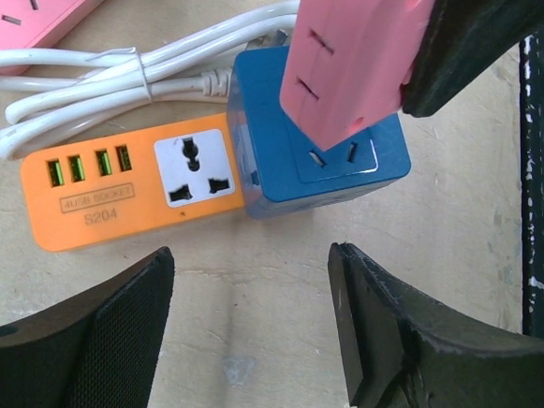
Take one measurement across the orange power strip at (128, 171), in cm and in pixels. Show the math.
Physical size ≈ 4.9 cm
Edge pixels: (121, 134), (141, 232)
Apparent size = √((141 − 121)² + (232 − 134)²) = 100 px
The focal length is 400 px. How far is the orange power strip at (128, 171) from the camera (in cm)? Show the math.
Distance = focal length × physical size ÷ apparent size = 400 × 4.9 ÷ 100 = 19.6 cm
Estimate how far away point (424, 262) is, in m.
0.25
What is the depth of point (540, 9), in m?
0.09
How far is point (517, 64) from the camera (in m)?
0.28
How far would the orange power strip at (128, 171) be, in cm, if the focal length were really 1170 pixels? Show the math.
Distance = focal length × physical size ÷ apparent size = 1170 × 4.9 ÷ 100 = 57.3 cm
